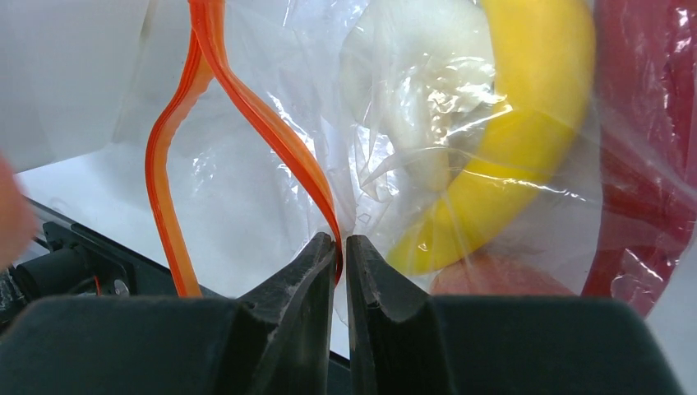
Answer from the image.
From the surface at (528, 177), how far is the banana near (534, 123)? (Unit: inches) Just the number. 1.0
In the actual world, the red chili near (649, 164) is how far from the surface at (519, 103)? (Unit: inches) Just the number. 2.1
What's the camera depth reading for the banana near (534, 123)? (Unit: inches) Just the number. 5.6
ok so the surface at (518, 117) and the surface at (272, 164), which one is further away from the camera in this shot surface at (272, 164)
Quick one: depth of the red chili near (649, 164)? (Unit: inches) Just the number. 5.3
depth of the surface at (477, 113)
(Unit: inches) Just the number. 6.5
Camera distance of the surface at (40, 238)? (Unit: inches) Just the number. 18.9
